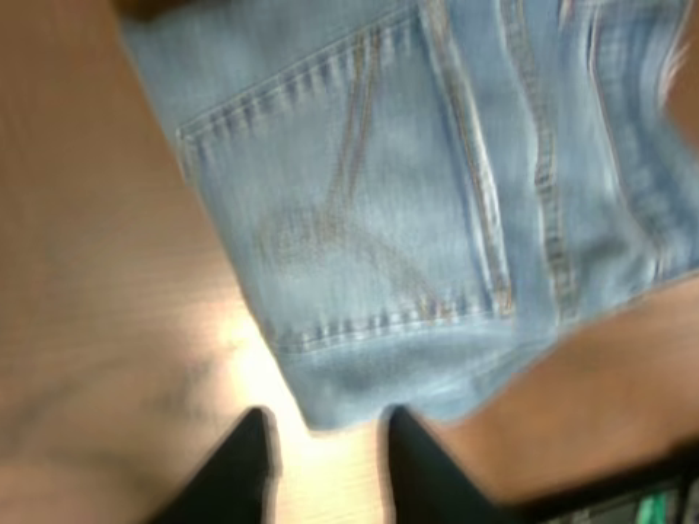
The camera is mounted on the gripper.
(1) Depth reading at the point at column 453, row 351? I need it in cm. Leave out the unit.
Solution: 30
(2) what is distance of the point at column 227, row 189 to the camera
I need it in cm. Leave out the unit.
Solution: 23
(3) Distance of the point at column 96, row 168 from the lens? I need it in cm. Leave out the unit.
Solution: 21
